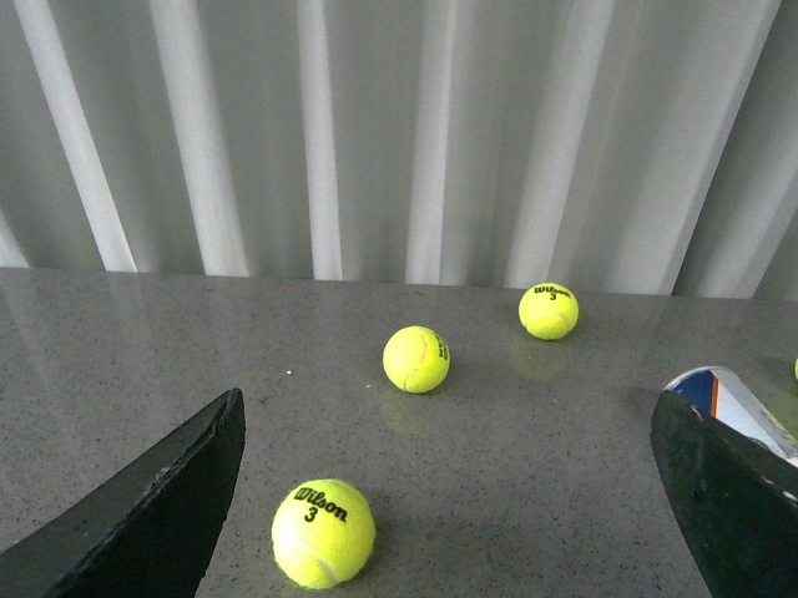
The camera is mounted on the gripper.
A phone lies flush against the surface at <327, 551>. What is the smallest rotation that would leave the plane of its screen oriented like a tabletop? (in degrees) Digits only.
55
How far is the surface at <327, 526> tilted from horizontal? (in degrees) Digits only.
34
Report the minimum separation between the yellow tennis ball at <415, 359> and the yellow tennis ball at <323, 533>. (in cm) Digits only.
15.5
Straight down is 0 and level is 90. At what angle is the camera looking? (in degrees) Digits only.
60
